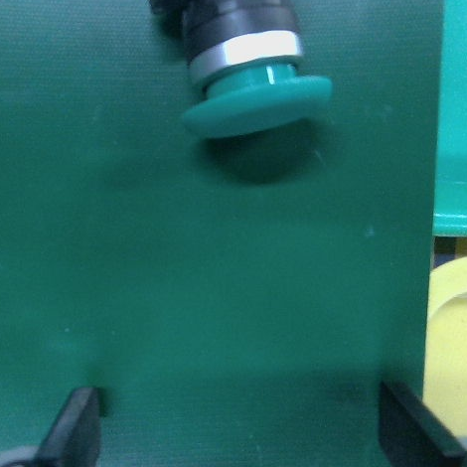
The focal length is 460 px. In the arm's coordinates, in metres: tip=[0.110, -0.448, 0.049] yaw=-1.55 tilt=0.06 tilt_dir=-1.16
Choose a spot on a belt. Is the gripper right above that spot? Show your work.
Belt: at (131, 289)
Going straight down, the gripper lands at: (235, 394)
Gap right in the picture ≈ -0.032 m
Gap up in the picture ≈ 0.043 m
Picture right, in the arm's axes = (cos(yaw), sin(yaw)) = (cos(-1.55), sin(-1.55)) = (0.021, -1.000)
Picture up, in the arm's axes = (-sin(yaw), cos(yaw)) = (1.000, 0.021)
Move = gap right × picture right + gap up × picture up = -0.032 × (0.021, -1.000) + 0.043 × (1.000, 0.021) = (0.042, 0.033) m
New position = tip + move = (0.110, -0.448) + (0.042, 0.033) = (0.152, -0.415) m
Length of the move = √(0.042² + 0.033²) = 0.053 m
Lined up (within 0.02 m)? 0.053 ≥ 0.02, so no
